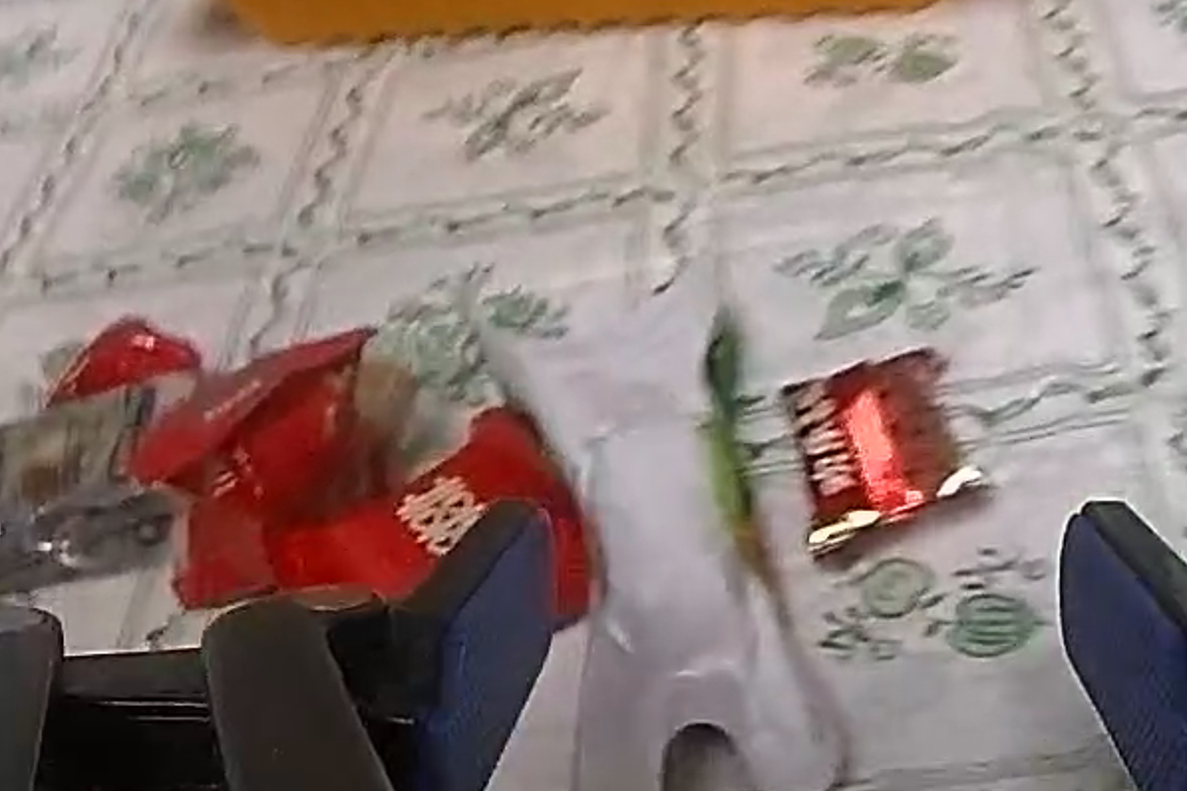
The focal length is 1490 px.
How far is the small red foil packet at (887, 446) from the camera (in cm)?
26.5
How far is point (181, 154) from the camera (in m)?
0.412
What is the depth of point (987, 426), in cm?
28.1
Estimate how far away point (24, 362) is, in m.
0.347
